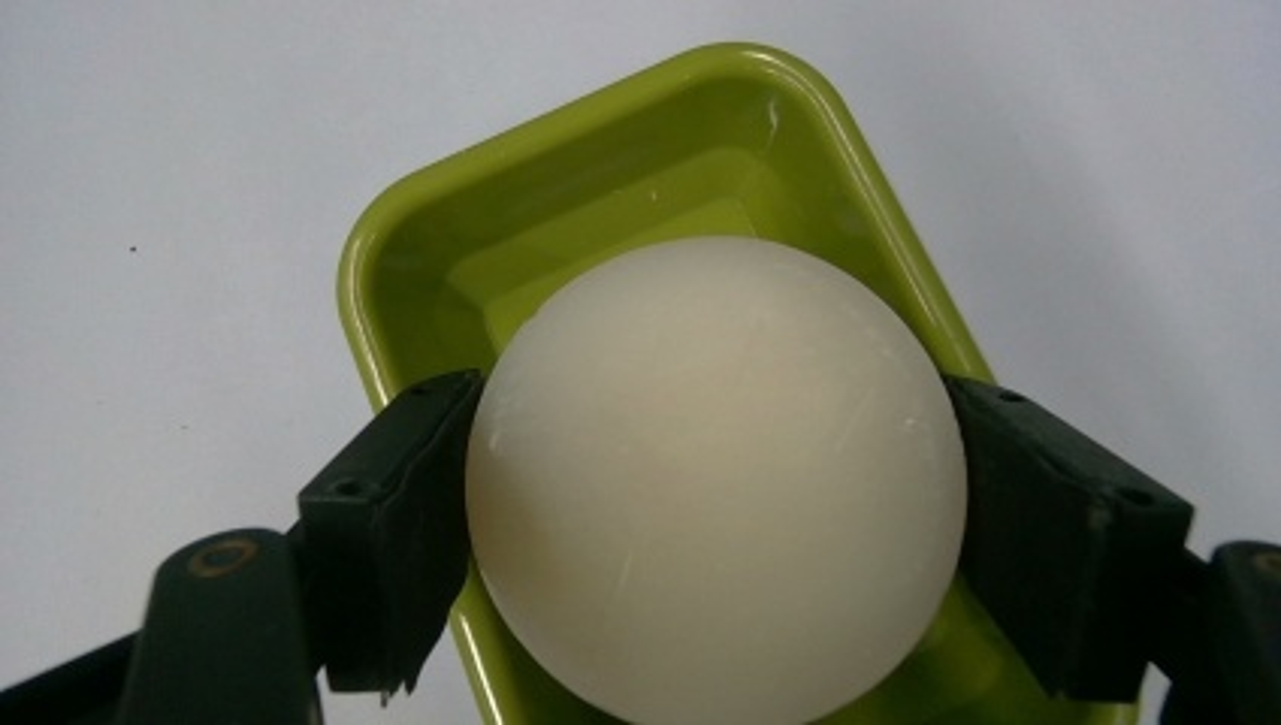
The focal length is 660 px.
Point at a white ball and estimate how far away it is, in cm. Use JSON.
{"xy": [717, 460], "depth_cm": 7.0}
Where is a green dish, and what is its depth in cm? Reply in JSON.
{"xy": [714, 146], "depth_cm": 12.5}
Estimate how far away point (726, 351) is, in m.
0.071
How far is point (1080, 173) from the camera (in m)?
0.139
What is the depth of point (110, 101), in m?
0.167
